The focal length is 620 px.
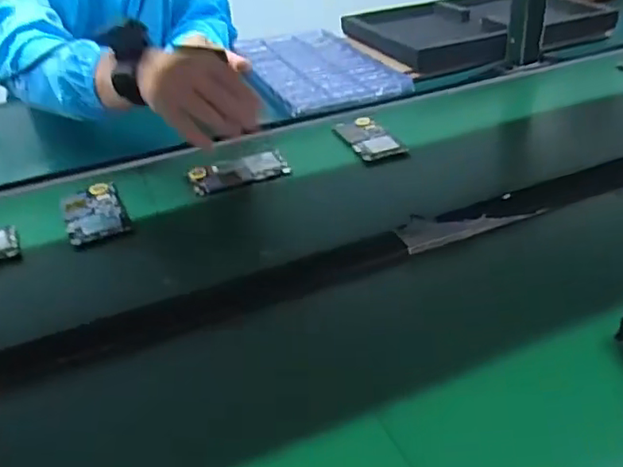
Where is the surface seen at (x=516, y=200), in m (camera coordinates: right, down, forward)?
(0.232, -0.037, 0.689)

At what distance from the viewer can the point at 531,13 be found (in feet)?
3.16

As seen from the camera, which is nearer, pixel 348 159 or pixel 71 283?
pixel 71 283

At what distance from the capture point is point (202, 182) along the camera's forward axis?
76.7 centimetres

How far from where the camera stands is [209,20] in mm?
1113

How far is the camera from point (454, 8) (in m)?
1.23

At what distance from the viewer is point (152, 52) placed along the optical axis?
2.327 ft

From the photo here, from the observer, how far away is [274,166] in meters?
0.79

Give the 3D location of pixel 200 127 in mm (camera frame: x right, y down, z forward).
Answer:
(-122, -117, 691)

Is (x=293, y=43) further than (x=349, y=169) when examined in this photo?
Yes

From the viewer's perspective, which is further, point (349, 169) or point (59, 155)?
point (59, 155)

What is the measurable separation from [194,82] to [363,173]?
25.0cm

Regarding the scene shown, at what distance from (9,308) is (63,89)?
0.26 metres

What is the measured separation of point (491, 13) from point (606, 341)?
0.86 meters

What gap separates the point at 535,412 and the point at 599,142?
88.6 centimetres

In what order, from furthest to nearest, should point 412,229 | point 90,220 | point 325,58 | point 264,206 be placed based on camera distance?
point 325,58 > point 264,206 > point 90,220 > point 412,229

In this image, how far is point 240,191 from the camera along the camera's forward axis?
764 millimetres

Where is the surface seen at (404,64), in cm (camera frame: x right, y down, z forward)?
(15.2, -27.8, 101.0)

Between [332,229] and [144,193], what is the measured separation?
0.24m

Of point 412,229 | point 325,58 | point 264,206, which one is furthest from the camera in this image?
point 325,58

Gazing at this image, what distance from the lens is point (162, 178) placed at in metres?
0.78

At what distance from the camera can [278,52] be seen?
44.58 inches

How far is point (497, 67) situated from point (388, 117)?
10.41 inches
